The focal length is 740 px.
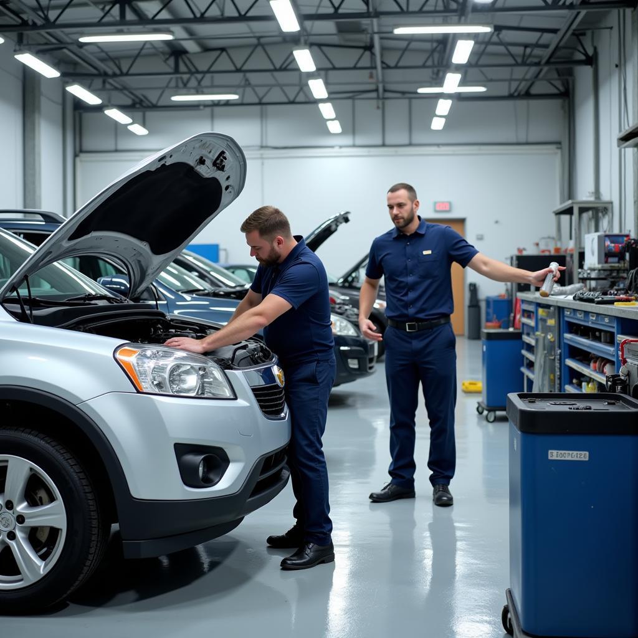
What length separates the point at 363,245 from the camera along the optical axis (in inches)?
677

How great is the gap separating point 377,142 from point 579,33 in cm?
497

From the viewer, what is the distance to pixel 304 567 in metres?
2.93

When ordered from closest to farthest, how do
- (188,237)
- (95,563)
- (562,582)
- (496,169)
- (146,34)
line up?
(562,582), (95,563), (188,237), (146,34), (496,169)

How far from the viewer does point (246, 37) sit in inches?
535

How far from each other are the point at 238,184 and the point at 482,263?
1.34 m

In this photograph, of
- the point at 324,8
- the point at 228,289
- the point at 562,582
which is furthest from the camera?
the point at 324,8

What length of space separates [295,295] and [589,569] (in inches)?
56.9

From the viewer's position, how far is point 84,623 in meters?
2.42

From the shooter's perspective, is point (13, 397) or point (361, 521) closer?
point (13, 397)

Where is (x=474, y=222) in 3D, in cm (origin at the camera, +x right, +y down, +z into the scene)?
(357, -223, 1694)

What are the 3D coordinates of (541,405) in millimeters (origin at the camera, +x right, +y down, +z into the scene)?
(665, 260, 2203)

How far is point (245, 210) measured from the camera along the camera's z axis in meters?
17.7

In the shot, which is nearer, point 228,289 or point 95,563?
point 95,563

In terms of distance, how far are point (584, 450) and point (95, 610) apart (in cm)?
170

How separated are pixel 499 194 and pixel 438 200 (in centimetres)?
139

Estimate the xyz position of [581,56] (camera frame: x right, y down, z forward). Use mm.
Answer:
(5230, -5230, 14688)

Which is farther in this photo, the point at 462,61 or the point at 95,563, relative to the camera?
the point at 462,61

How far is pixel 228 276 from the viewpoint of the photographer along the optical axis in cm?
731

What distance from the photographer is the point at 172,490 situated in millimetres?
2385

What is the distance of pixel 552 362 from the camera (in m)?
5.57

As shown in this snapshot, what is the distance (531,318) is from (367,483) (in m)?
3.04

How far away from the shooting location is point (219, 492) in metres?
2.46
